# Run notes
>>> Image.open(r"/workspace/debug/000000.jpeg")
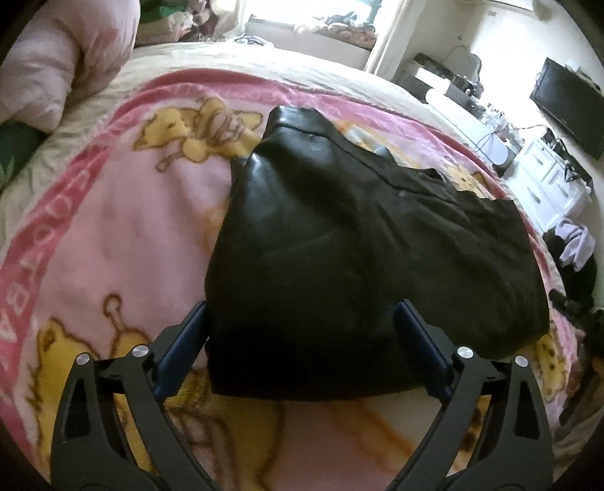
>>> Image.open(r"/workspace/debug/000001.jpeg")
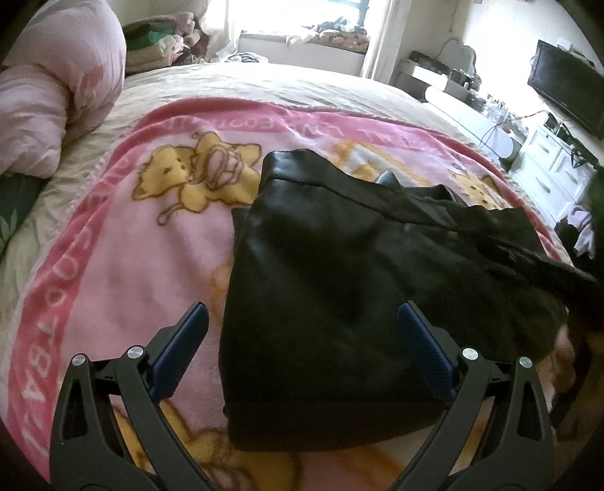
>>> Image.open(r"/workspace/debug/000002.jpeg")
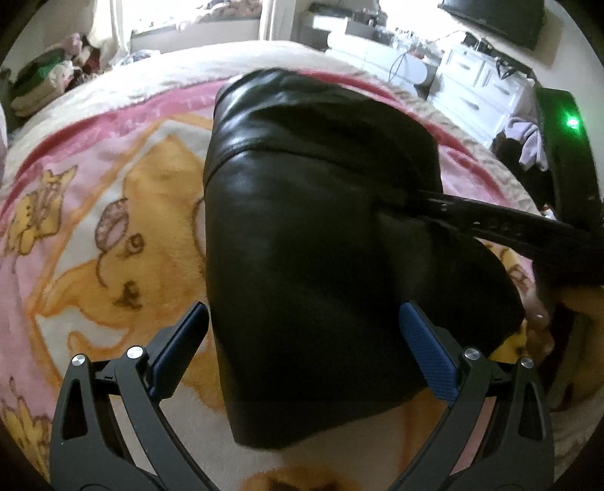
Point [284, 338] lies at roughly 8.7 cm from the camera.
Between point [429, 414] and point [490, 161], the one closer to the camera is point [429, 414].
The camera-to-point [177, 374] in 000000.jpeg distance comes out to 7.0 cm.
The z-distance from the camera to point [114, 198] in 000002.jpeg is 20.8 cm.
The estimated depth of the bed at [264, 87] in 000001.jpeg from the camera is 68.3 cm.
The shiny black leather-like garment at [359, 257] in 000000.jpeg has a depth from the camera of 13.6 cm.
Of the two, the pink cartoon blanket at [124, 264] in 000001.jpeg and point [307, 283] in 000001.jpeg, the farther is the pink cartoon blanket at [124, 264] in 000001.jpeg.
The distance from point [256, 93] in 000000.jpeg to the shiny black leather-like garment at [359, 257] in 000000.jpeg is 43.8 cm.
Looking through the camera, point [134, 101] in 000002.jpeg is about 39.2 cm away.
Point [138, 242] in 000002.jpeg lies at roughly 18.1 cm from the camera.
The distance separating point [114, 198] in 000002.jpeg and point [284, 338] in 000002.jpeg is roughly 26.4 cm.
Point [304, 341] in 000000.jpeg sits 10.5 cm from the camera.
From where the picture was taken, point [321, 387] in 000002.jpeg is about 8.7 cm away.
